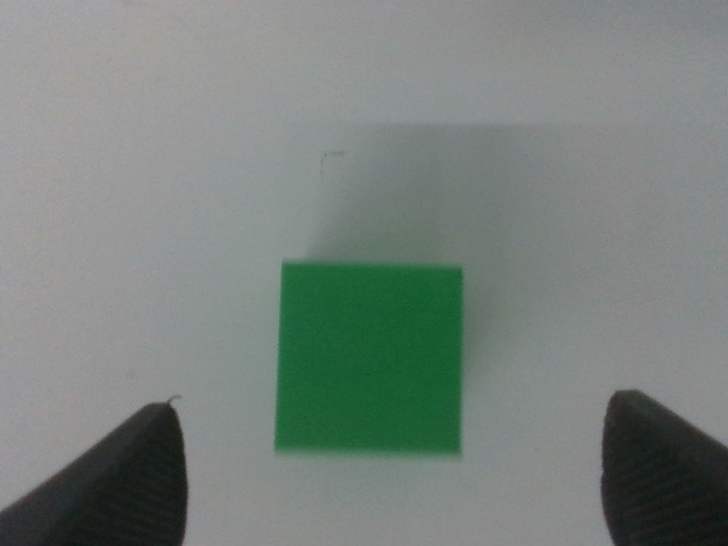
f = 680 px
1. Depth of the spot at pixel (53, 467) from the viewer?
Approx. 22.5 centimeters
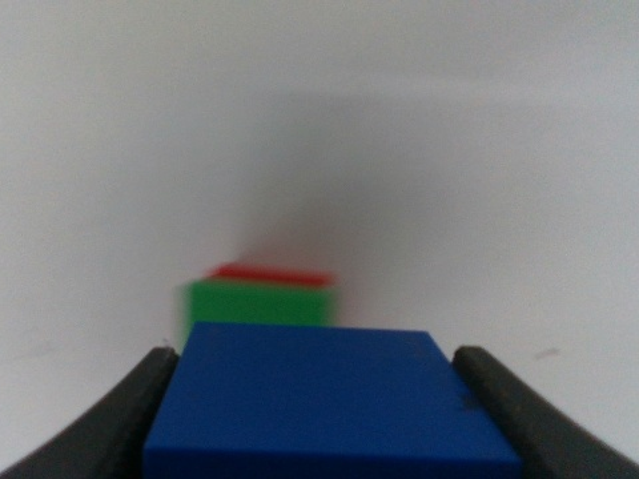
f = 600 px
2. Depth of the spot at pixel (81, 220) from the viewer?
Approx. 29.0 centimeters
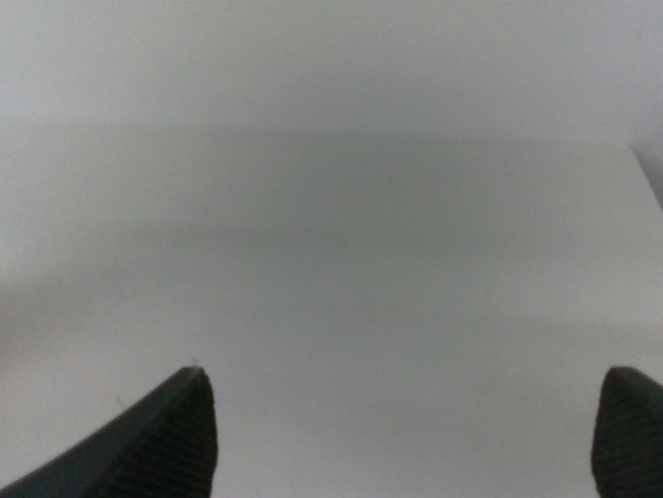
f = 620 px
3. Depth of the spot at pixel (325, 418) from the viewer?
Approx. 35.2 centimeters
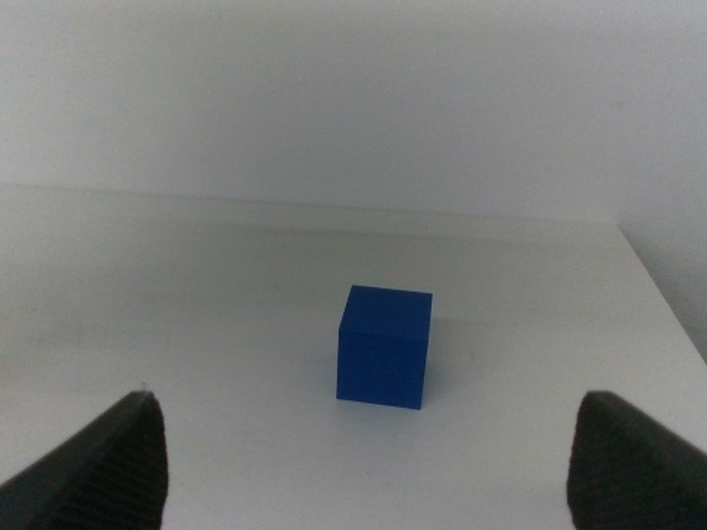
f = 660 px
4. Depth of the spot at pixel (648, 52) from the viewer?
Approx. 56.3 centimeters
